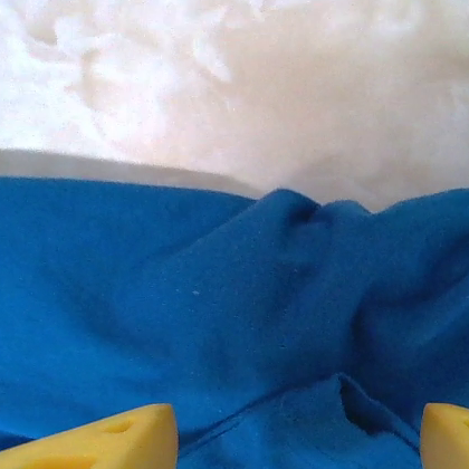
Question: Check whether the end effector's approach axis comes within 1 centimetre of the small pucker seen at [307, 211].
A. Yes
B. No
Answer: B. No

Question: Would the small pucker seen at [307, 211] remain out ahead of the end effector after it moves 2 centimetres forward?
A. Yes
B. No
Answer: A. Yes

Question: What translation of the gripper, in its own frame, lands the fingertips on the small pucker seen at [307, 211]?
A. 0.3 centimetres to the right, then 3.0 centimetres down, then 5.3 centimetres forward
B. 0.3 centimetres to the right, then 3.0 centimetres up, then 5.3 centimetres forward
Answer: B. 0.3 centimetres to the right, then 3.0 centimetres up, then 5.3 centimetres forward

